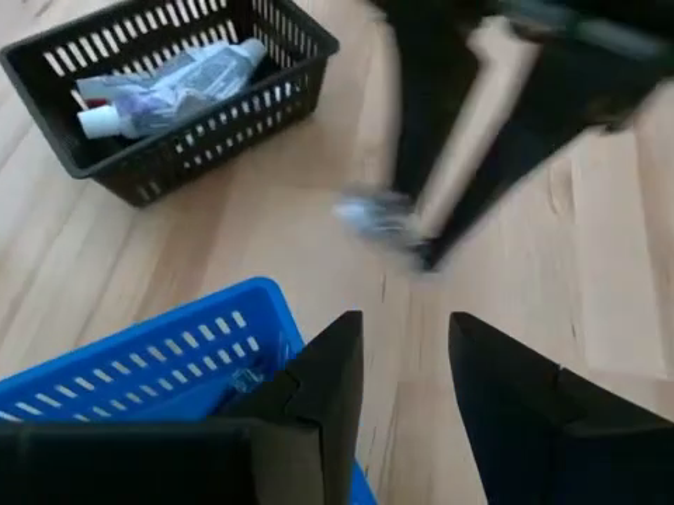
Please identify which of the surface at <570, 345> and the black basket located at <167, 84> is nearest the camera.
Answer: surface at <570, 345>
